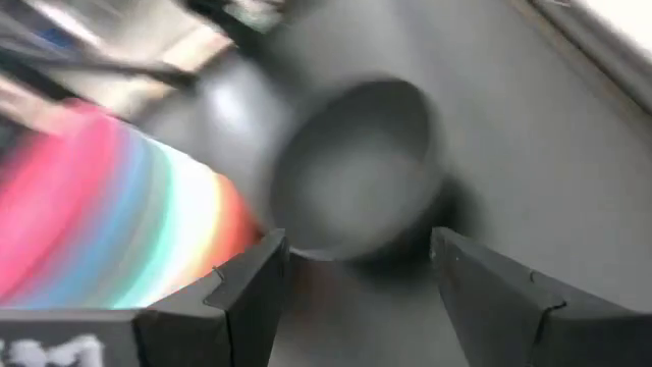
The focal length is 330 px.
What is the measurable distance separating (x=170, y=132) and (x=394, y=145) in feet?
1.626

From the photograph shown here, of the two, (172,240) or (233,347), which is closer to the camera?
(233,347)

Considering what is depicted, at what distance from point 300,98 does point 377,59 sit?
113 millimetres

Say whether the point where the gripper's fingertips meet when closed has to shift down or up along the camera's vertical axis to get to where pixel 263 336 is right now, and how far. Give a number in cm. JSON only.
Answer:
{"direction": "down", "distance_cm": 1.8}

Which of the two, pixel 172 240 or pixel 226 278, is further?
pixel 172 240

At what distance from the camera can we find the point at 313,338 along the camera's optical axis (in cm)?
26.3

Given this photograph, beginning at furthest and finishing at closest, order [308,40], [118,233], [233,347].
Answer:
[308,40], [118,233], [233,347]

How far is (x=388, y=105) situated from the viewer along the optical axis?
0.261 metres

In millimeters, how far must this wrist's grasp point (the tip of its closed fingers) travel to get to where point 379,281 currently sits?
161

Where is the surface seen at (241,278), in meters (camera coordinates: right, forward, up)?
(-0.018, 0.070, -0.020)

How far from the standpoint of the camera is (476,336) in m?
0.080

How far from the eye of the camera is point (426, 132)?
0.244 metres

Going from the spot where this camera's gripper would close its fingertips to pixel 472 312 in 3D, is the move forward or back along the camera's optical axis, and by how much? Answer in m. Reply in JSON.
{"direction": "back", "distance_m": 0.028}

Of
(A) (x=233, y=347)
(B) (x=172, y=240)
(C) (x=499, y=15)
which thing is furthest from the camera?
(C) (x=499, y=15)

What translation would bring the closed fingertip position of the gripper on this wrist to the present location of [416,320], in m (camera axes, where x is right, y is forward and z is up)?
(0.052, 0.120, -0.075)

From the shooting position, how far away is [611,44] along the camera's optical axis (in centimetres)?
23.1

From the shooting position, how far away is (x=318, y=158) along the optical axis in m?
0.295

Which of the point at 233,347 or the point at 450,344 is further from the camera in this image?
the point at 450,344

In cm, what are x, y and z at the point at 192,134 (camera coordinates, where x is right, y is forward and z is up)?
(-23.1, 56.9, 8.8)

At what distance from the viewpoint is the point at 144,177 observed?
224 millimetres

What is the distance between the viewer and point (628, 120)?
0.218m

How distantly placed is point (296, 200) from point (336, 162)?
0.050m

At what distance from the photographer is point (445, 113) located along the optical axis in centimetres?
30.0

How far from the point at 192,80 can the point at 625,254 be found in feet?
2.240

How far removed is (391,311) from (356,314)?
2.9cm

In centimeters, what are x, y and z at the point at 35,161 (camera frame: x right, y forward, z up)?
(-21.7, 24.5, 1.8)

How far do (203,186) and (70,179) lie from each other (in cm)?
8.9
